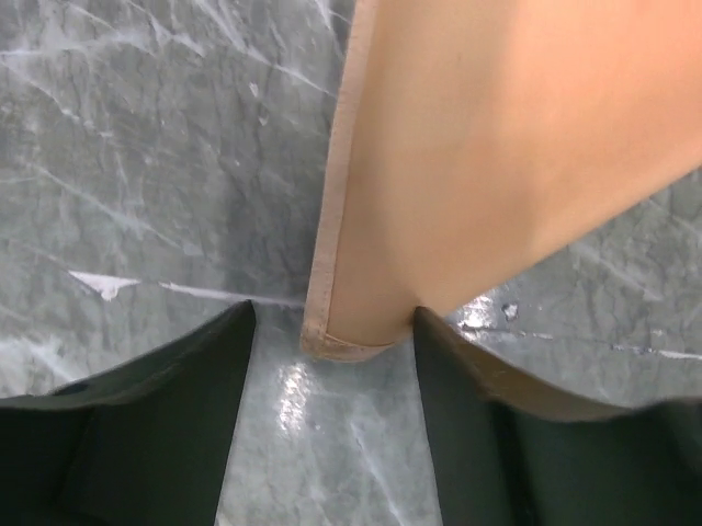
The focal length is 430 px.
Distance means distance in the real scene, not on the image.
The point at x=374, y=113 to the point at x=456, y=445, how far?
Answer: Measured in 3D, the distance from the point at x=374, y=113 to the point at x=456, y=445 is 11.3 cm.
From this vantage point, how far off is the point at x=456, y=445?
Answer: The camera is separated from the point at x=456, y=445 by 8.6 cm.
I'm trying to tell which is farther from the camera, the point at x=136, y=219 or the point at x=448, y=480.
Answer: Checking the point at x=136, y=219 against the point at x=448, y=480, the farther from the camera turns out to be the point at x=136, y=219.
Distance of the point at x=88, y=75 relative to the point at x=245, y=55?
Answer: The vector from the point at x=245, y=55 to the point at x=88, y=75 has a length of 5.9 cm.
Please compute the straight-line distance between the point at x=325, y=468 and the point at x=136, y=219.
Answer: From the point at x=325, y=468 to the point at x=136, y=219 it is 12.7 cm.
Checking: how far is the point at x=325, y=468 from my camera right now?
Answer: The point at x=325, y=468 lies at roughly 18.1 cm from the camera.
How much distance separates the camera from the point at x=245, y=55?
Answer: The point at x=245, y=55 has a depth from the camera of 15.6 cm.
